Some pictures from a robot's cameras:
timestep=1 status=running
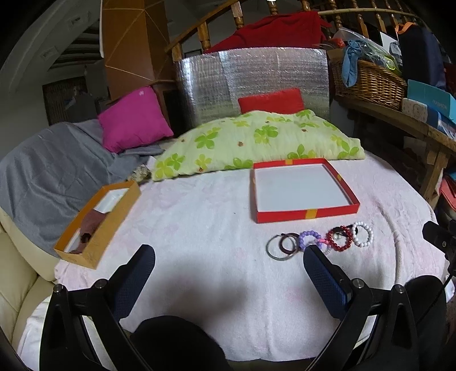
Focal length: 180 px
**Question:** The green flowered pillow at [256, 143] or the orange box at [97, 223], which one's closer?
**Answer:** the orange box

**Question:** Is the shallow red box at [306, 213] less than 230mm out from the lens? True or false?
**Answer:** false

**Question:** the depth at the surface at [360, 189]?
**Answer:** approximately 433mm

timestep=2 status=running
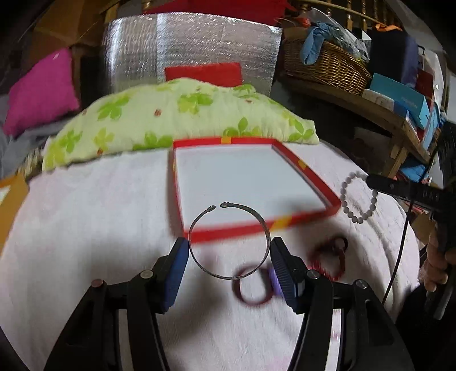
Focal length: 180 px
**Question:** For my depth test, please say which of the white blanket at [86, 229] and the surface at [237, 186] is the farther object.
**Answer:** the surface at [237, 186]

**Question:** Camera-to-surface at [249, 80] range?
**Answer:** approximately 863mm

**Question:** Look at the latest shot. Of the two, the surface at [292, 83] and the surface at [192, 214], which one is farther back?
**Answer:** the surface at [292, 83]

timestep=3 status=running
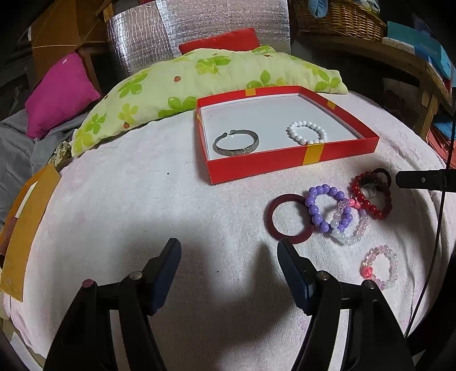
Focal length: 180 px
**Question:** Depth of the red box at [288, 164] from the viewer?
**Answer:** approximately 194mm

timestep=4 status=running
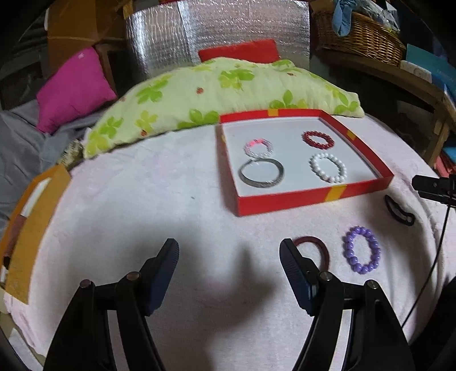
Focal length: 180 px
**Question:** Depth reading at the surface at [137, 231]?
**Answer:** approximately 203mm

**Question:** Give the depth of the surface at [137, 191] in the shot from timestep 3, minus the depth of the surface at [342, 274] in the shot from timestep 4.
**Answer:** 72mm

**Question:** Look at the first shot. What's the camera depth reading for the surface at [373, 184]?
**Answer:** approximately 436mm

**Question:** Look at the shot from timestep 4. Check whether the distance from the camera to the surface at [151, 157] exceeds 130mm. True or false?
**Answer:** true

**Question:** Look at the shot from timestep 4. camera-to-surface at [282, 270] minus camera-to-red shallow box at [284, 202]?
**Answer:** approximately -37mm

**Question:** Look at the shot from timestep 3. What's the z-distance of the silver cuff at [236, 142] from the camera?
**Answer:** approximately 242mm

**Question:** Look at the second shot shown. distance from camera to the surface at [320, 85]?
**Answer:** approximately 603mm

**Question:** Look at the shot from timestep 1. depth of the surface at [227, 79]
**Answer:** approximately 966mm

